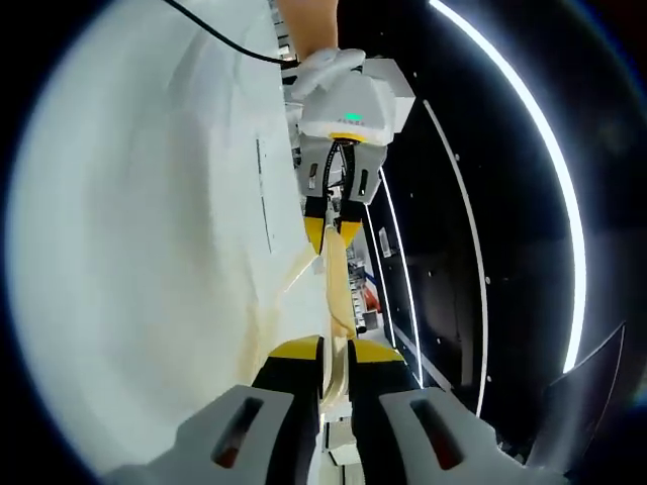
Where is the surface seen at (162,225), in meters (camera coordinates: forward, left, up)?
(0.119, 0.130, 0.016)

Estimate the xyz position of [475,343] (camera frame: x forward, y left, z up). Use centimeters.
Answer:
(272.2, -232.5, -159.8)

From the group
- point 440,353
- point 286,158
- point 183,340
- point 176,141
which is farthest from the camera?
point 440,353

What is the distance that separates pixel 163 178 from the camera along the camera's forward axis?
12.2cm

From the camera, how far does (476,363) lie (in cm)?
265.0

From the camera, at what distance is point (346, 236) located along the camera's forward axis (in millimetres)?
227

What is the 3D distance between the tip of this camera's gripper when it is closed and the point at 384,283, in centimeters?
708.6

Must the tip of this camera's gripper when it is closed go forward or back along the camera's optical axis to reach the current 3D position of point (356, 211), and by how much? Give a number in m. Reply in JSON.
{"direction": "forward", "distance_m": 0.093}

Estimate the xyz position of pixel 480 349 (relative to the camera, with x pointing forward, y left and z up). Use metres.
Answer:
(2.569, -2.344, -1.654)

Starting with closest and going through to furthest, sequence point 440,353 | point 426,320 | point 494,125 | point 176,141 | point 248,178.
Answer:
point 176,141 < point 248,178 < point 494,125 < point 440,353 < point 426,320

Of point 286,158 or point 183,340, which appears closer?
point 183,340

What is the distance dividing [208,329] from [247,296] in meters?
0.10

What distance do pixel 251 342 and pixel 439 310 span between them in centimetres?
455.7

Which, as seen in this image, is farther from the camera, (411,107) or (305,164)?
(411,107)

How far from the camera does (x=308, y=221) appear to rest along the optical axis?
0.22 m

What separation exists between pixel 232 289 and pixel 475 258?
323.5 cm

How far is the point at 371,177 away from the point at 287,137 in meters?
1.00

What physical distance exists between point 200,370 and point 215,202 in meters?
0.18

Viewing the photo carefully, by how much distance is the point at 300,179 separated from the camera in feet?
0.66

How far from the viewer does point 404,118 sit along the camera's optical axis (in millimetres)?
3070

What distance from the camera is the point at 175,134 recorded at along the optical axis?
0.13 meters

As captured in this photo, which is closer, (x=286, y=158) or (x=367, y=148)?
(x=367, y=148)

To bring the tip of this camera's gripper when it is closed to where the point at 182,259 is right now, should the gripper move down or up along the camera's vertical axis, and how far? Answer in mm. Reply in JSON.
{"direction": "up", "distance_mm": 46}

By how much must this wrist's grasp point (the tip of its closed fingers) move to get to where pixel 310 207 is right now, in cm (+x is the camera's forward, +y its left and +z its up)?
(8.7, 3.7, 9.6)

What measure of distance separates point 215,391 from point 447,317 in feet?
14.46

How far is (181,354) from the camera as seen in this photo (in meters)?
0.11

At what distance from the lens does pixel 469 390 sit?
277.6 centimetres
